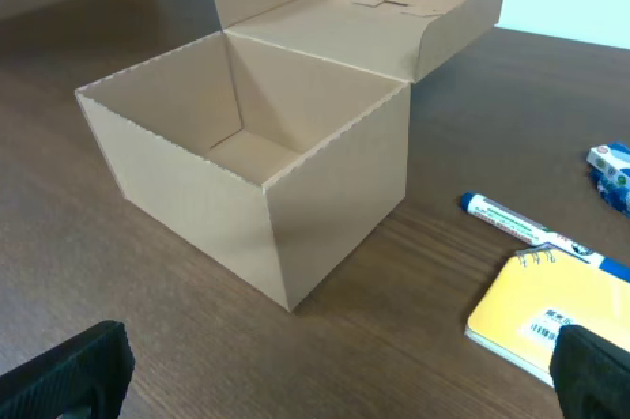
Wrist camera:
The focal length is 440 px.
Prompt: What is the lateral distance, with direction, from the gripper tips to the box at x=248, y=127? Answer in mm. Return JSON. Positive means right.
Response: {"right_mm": -96}

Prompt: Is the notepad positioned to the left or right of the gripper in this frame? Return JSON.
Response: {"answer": "right"}

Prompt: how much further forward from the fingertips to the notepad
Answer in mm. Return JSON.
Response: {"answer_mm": 137}

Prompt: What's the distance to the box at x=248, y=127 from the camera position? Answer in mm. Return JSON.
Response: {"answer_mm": 437}

